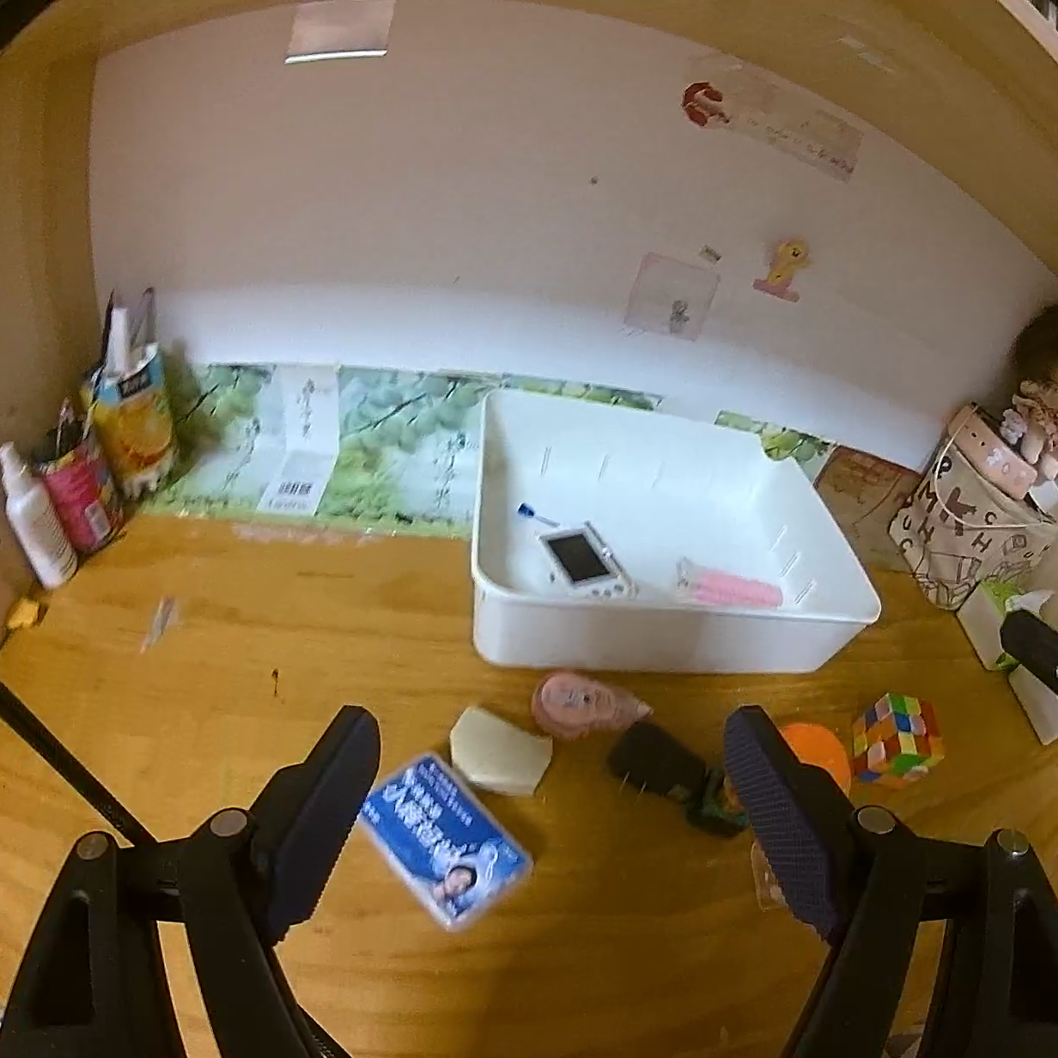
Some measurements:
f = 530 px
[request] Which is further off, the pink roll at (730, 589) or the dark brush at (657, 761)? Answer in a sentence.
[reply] Of the pink roll at (730, 589) and the dark brush at (657, 761), the more distant from the viewpoint is the pink roll.
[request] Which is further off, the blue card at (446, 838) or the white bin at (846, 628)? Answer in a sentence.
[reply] Of the blue card at (446, 838) and the white bin at (846, 628), the more distant from the viewpoint is the white bin.
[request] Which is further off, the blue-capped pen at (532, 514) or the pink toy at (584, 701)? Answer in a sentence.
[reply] Of the blue-capped pen at (532, 514) and the pink toy at (584, 701), the more distant from the viewpoint is the blue-capped pen.
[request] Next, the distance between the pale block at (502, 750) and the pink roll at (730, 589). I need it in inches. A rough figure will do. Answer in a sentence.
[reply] In the real scene, the pale block at (502, 750) and the pink roll at (730, 589) are separated by 10 in, point to point.
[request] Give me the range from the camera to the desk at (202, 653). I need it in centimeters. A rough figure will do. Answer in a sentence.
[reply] In this image, the depth of the desk at (202, 653) is roughly 31 cm.
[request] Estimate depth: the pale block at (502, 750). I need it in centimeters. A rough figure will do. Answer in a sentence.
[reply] The pale block at (502, 750) appears at a camera distance of 29 cm.
